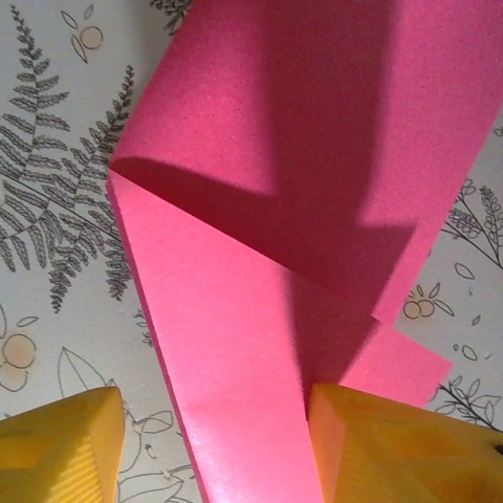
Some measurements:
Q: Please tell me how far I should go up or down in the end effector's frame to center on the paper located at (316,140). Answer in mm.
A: Move the gripper 51 mm up.
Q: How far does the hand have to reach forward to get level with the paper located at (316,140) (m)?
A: Around 0.048 m forward.
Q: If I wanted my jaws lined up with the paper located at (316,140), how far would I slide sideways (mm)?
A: I'd say 29 mm right.
